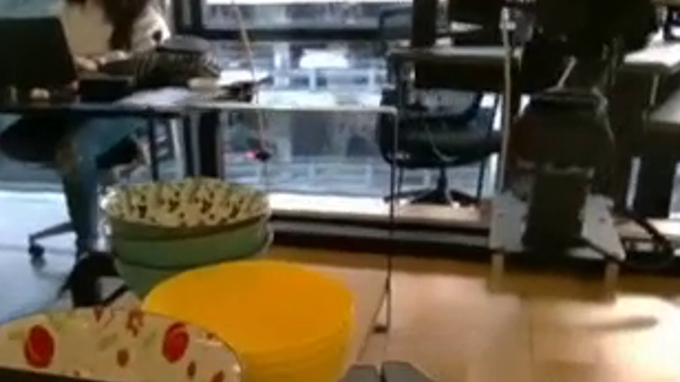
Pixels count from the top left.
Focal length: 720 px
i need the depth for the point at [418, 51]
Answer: It's 123.3 cm away.
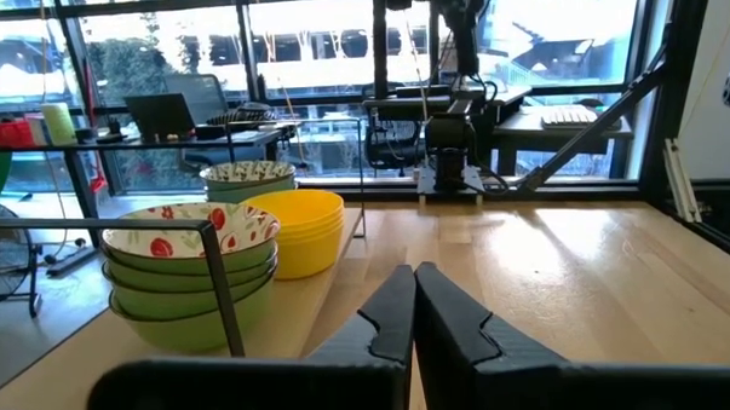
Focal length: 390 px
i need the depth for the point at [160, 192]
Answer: It's 336.5 cm away.
